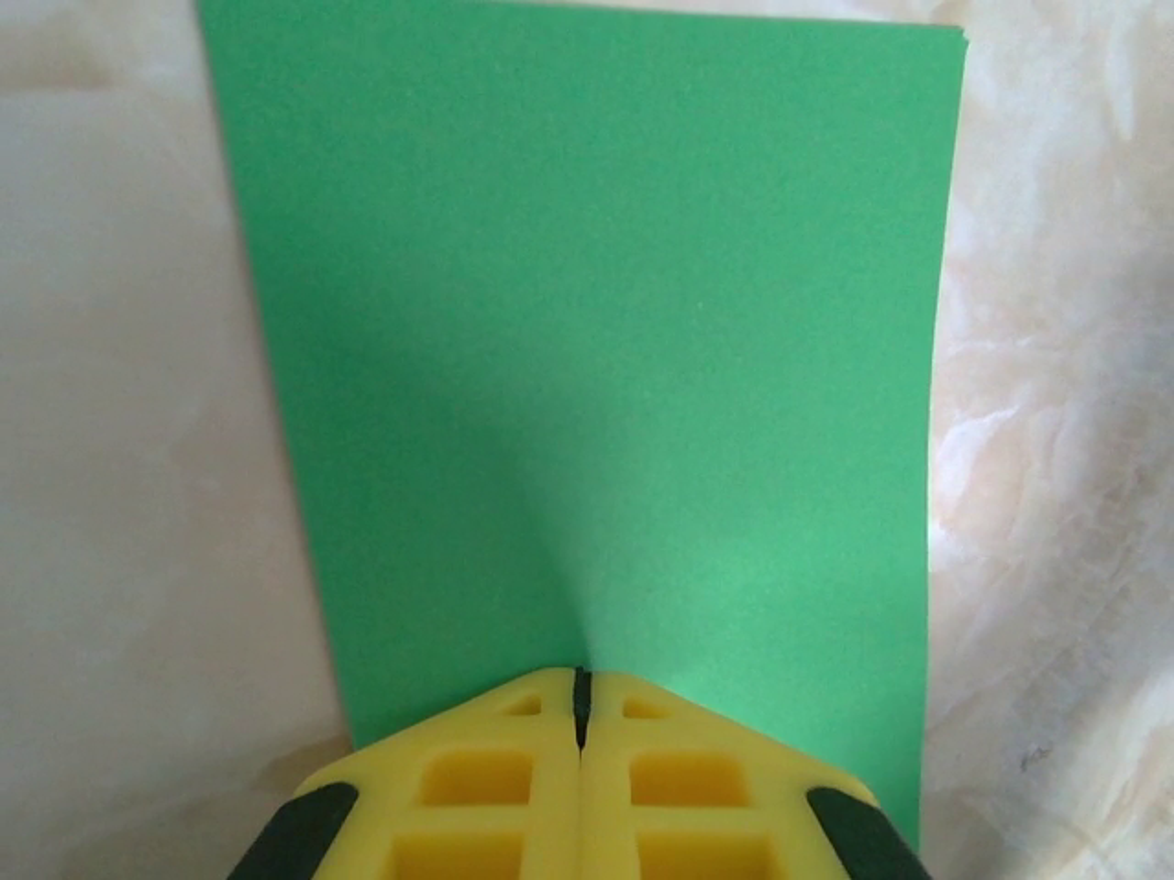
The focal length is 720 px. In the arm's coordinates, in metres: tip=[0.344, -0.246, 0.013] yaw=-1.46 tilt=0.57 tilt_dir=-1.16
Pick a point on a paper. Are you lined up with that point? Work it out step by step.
Paper: at (606, 367)
Going straight down, the gripper lands at: (574, 702)
Offset right in the picture: about 0.004 m
Offset up in the picture: about 0.044 m
Picture right, in the arm's axes = (cos(yaw), sin(yaw)) = (cos(-1.46), sin(-1.46)) = (0.111, -0.994)
Picture up, in the arm's axes = (-sin(yaw), cos(yaw)) = (0.994, 0.111)
Move = offset right * picture right + offset up * picture up = 0.004 * (0.111, -0.994) + 0.044 * (0.994, 0.111) = (0.044, 0.001) m
Target = tip + move = (0.344, -0.246) + (0.044, 0.001) = (0.388, -0.245) m
Distance to move = sqrt(0.044^2 + 0.001^2) = 0.044 m
Lined up (within 0.02 m)? 0.044 >= 0.02, so no
